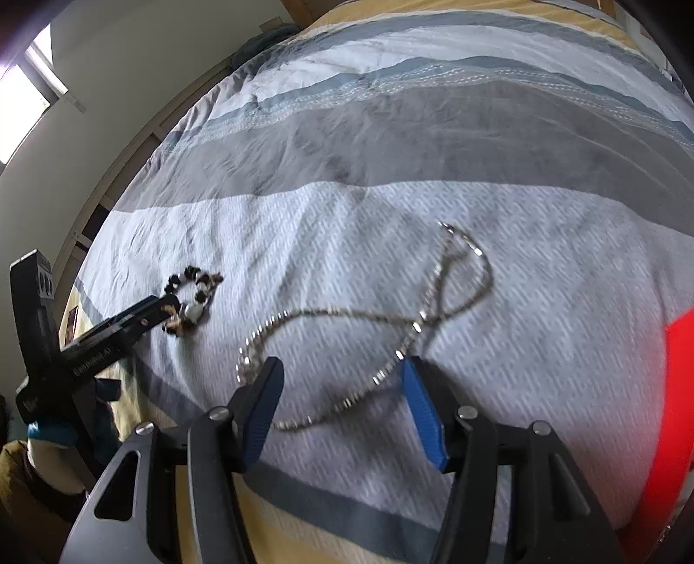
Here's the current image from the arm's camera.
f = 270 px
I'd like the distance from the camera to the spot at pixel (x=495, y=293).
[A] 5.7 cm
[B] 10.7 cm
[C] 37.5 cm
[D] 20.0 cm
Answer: B
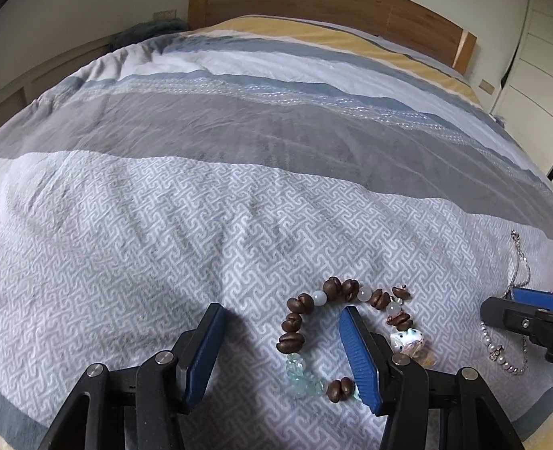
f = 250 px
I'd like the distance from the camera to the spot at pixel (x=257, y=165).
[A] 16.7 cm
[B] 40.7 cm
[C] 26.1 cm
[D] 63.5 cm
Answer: A
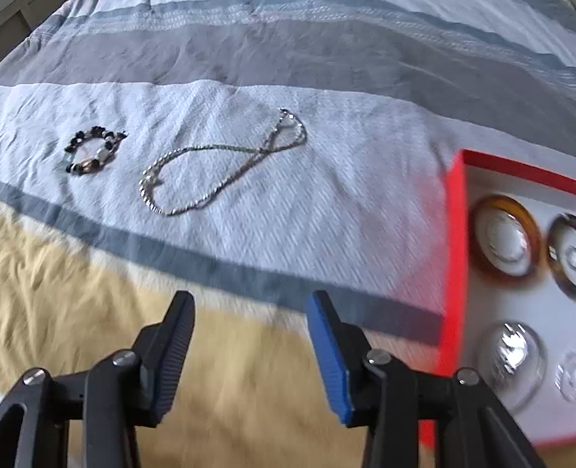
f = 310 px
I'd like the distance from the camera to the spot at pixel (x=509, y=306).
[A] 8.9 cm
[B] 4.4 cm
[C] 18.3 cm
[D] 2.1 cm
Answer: C
